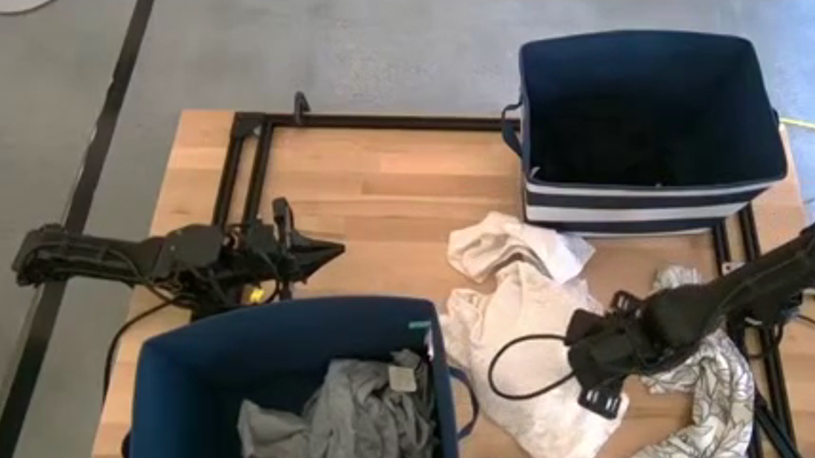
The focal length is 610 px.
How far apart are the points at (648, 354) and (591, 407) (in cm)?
14.2
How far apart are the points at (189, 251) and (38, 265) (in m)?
0.306
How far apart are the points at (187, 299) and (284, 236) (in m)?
0.183
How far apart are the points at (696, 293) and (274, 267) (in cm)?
55.6
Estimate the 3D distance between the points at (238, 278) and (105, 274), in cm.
24.6
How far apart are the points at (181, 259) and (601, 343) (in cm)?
54.1
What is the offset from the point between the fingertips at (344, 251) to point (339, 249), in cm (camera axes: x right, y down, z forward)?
-0.7, -0.3, -0.5
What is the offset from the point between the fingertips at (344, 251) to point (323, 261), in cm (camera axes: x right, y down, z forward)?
-2.7, 1.3, -1.6
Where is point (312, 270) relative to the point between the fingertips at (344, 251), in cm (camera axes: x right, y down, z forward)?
-4.7, 2.8, -0.1
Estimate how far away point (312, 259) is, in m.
0.870
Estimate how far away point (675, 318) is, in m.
0.694
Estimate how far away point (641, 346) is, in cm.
72.4
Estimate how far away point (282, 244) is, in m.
0.875
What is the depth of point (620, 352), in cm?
72.5
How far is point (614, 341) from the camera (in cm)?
74.3
